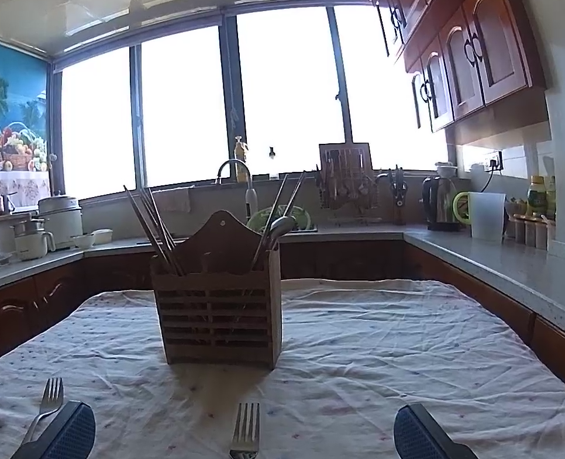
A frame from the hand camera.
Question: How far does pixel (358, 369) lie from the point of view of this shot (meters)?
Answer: I'd estimate 0.376 meters.

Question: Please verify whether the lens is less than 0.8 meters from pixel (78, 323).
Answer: yes

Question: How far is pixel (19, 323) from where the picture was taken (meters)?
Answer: Approximately 1.033 meters.

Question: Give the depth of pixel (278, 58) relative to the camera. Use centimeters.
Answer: Its depth is about 211.0 centimeters.

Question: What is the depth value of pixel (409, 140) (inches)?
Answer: Looks like 81.1 inches.

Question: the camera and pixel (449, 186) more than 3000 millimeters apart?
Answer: no

